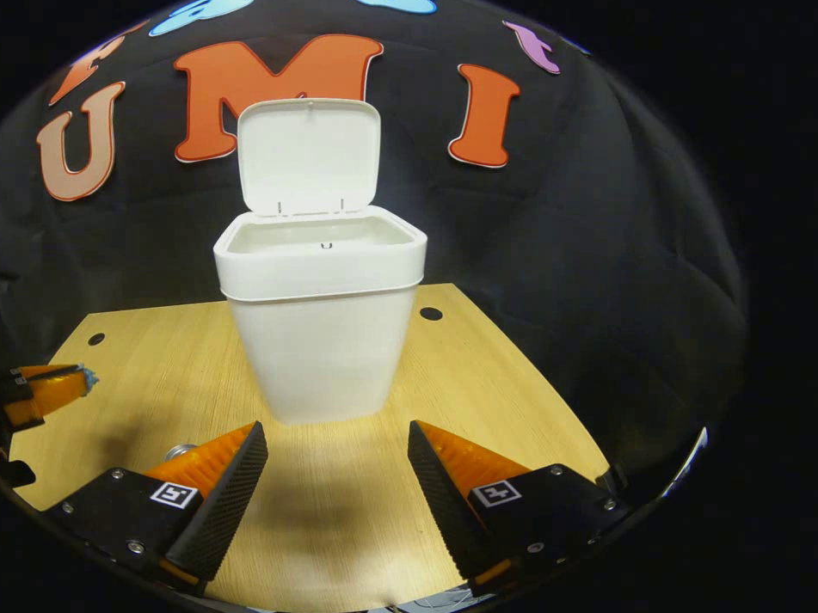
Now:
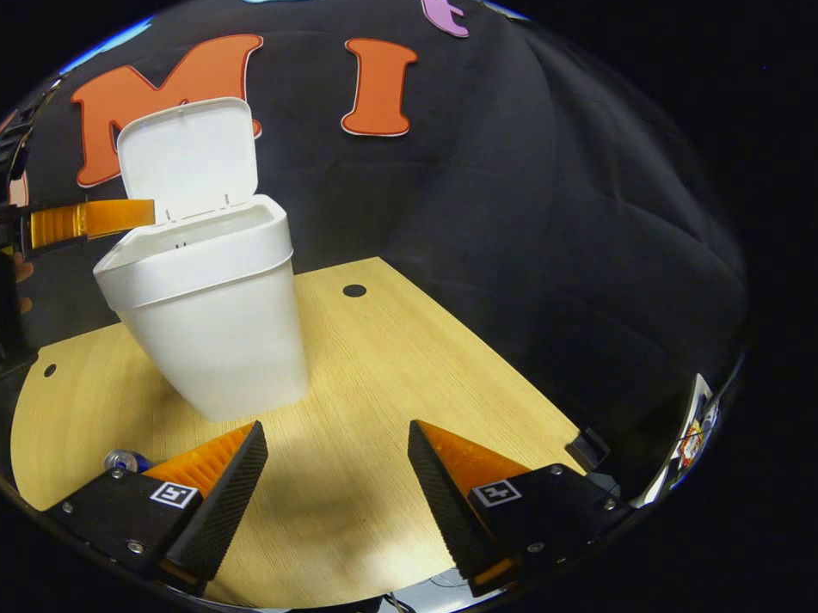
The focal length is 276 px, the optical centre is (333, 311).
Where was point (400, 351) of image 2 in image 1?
[471, 378]
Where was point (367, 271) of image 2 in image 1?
[444, 296]
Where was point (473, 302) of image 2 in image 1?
[533, 339]
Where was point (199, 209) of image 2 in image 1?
[310, 209]
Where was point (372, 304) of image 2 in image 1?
[447, 330]
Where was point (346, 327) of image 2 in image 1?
[422, 349]
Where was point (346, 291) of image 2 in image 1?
[423, 312]
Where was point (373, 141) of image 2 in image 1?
[474, 169]
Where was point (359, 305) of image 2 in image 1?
[435, 329]
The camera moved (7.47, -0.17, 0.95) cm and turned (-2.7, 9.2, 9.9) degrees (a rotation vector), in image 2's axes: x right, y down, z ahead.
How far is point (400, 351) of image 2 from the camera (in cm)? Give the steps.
Same point in image 1: (471, 378)
Lens distortion: too large to triangulate
Depth by eye ≈ 46.6 cm
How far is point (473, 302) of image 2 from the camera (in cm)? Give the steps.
Same point in image 1: (533, 339)
Lens distortion: too large to triangulate
Depth by eye ≈ 73.6 cm
